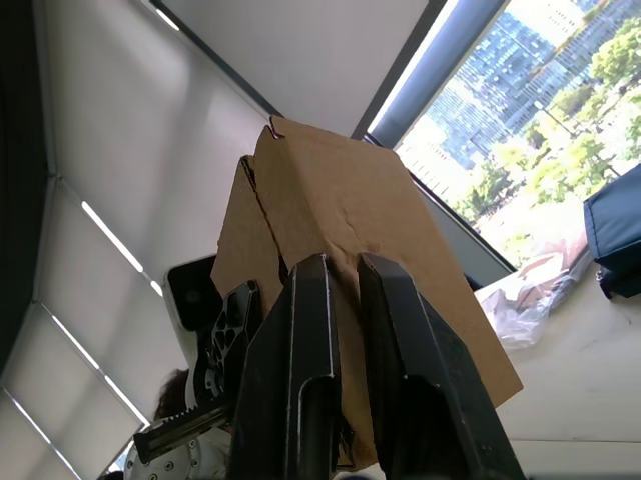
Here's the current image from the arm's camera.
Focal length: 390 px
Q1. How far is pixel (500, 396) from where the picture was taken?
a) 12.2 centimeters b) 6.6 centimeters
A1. a

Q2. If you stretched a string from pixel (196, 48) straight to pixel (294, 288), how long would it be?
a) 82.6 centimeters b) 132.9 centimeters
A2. b

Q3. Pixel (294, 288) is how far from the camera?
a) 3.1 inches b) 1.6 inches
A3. a

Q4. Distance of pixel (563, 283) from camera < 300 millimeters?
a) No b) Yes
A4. a

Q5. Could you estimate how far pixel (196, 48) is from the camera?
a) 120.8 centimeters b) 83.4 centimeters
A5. a

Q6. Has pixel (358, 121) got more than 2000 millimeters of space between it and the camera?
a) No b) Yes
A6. a

